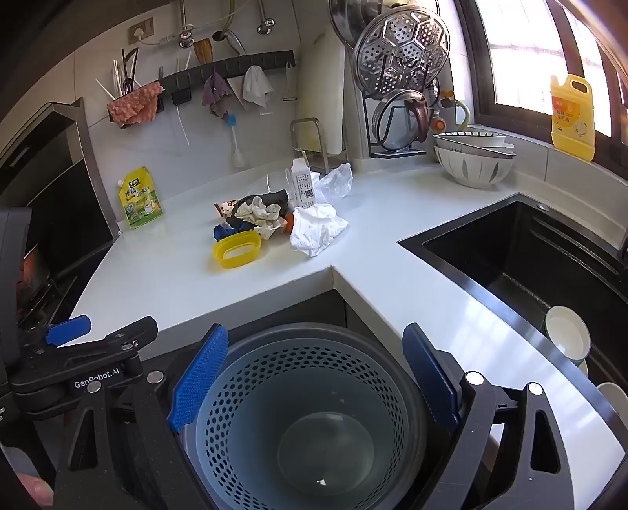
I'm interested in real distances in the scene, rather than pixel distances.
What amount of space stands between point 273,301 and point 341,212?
0.695 feet

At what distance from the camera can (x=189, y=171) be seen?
2.141ft

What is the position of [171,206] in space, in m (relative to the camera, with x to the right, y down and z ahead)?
(-0.467, -0.199, 0.666)

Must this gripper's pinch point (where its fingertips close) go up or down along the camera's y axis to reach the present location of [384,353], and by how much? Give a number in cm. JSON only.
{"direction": "down", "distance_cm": 5.8}

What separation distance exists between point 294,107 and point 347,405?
0.834 meters

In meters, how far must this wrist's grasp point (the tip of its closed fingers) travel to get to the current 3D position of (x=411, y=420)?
0.155

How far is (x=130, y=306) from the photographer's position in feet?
0.918

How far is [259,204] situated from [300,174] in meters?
0.076

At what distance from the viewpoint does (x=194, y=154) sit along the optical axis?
0.632 metres

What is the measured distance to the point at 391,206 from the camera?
40.8 centimetres

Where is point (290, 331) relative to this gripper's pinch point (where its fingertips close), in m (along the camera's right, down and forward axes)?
(-0.033, 0.045, 0.171)

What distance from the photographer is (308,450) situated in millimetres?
361

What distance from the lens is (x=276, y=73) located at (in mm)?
567

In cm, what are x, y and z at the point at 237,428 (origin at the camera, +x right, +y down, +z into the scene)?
(-11.9, 24.7, 29.7)

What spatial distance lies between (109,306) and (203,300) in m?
0.204

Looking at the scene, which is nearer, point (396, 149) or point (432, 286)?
point (432, 286)

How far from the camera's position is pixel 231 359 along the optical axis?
286mm

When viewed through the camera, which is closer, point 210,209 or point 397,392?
point 397,392

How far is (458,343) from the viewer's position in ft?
0.558

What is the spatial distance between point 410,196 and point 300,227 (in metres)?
0.270

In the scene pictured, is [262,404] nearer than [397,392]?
No

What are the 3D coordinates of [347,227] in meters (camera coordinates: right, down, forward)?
(0.048, -0.062, 0.364)

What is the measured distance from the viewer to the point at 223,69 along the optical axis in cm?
49.1

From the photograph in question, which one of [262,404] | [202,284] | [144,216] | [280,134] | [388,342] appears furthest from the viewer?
[280,134]

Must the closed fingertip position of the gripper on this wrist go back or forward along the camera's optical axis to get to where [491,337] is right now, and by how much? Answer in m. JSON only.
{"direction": "forward", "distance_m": 0.035}

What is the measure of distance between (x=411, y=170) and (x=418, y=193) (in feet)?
0.685

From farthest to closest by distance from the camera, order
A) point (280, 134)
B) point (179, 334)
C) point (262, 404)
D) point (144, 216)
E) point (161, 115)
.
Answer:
point (280, 134) → point (144, 216) → point (161, 115) → point (262, 404) → point (179, 334)
